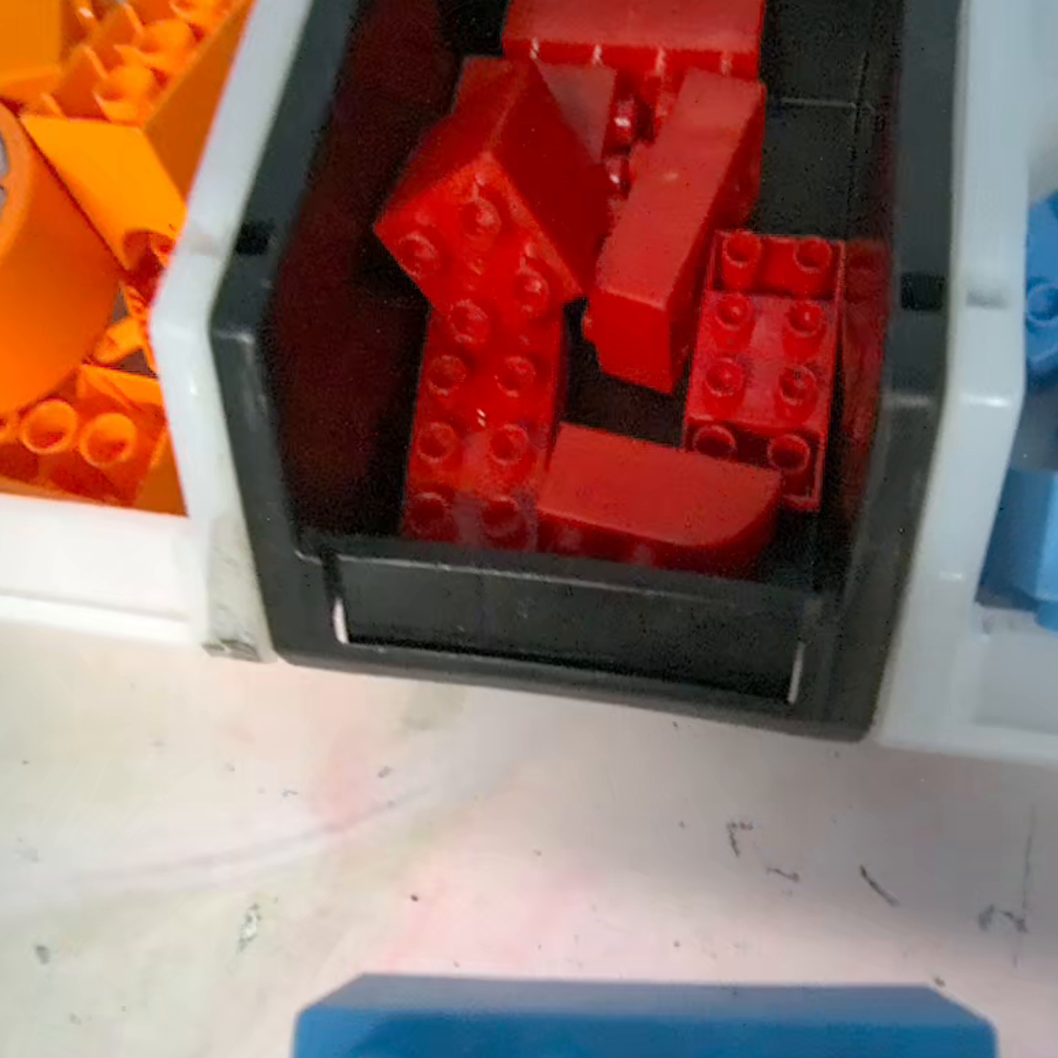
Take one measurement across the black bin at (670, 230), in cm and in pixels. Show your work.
Actual size ≈ 12.0 cm
Edges: (248, 205), (950, 247)
Size in pixels = √((950 − 248)² + (247 − 205)²) = 703 px
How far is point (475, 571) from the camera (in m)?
0.176
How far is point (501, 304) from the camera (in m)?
0.199
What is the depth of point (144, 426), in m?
0.215
